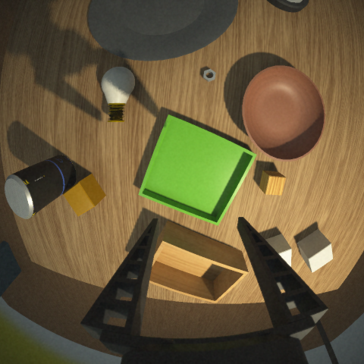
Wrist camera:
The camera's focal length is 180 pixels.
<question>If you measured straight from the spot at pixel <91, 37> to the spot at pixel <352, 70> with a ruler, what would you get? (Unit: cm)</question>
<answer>46.7</answer>
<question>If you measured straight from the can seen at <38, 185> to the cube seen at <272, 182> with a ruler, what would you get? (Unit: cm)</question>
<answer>32.9</answer>
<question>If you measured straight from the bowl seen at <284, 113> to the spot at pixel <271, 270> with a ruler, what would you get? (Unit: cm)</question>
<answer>23.2</answer>
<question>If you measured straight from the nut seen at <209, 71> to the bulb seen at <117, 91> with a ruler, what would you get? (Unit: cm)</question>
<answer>12.6</answer>
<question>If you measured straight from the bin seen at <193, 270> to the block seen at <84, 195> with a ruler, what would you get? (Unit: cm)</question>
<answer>25.2</answer>
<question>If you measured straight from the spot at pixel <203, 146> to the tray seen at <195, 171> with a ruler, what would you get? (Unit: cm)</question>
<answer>3.8</answer>
